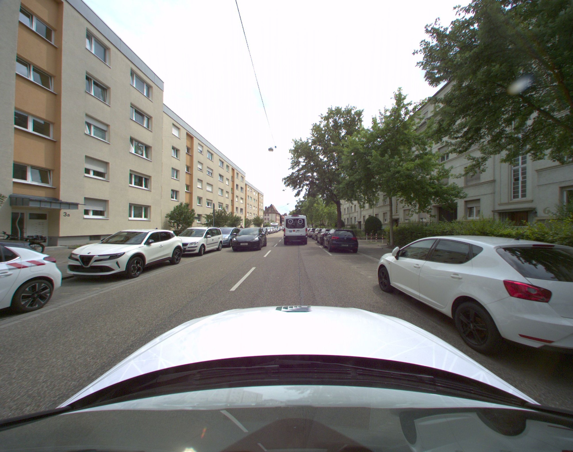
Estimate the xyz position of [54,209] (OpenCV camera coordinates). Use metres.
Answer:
(-14.09, -0.87, 12.78)

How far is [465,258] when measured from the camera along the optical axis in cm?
309

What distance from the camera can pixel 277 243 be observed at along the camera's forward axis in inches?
786

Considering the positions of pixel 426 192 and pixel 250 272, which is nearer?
pixel 250 272

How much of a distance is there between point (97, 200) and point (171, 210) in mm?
11944

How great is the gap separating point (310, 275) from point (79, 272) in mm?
6765

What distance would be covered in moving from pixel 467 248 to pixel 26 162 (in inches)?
747

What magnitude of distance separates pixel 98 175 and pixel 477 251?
21.3 metres

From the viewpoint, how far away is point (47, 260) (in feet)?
14.6

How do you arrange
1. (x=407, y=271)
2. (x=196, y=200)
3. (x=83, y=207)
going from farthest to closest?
(x=196, y=200), (x=83, y=207), (x=407, y=271)

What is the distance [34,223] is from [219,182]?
30.6 m

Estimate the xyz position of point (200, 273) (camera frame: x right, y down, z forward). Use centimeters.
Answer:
(-313, 169, 748)

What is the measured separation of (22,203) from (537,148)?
838 inches

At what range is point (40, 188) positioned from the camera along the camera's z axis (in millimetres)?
12076

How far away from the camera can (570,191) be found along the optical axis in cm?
1247

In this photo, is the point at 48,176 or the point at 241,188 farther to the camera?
the point at 241,188

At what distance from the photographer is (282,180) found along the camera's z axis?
31.8 m

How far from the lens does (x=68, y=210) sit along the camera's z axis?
43.3ft

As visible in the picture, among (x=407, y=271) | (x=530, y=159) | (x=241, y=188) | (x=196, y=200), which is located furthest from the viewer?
(x=241, y=188)

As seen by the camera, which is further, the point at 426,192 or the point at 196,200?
the point at 196,200

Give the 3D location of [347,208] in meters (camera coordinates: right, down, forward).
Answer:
(16.40, -4.73, 61.51)

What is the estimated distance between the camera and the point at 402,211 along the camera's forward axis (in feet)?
100

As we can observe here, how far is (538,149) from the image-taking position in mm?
6625
